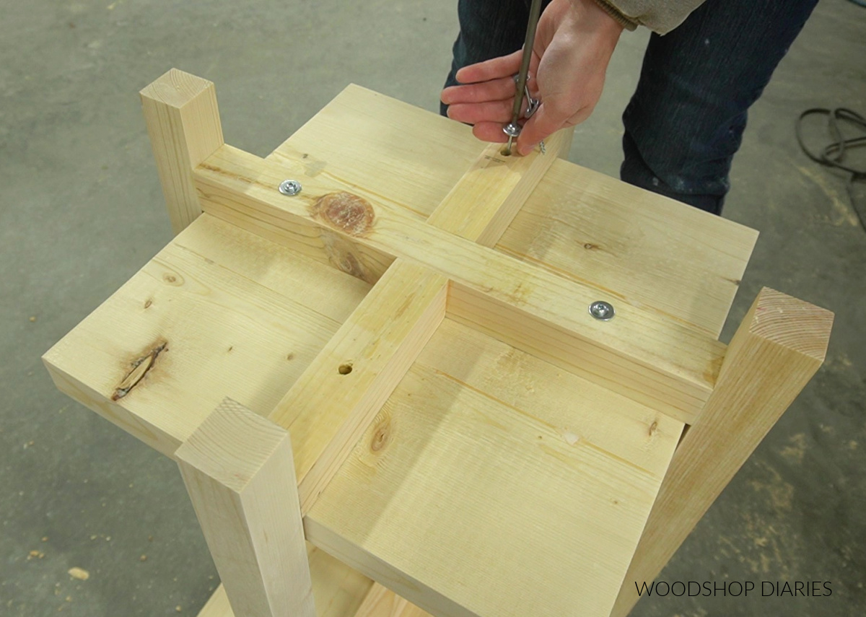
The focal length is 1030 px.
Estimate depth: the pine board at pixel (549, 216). 812 millimeters
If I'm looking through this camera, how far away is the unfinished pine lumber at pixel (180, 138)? 743 millimeters
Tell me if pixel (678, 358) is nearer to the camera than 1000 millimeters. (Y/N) Y
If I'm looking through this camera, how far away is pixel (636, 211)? 814 millimeters
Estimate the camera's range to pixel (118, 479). 1140 millimeters
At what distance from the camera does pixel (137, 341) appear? 707 millimeters
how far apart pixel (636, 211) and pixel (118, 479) 661 millimeters
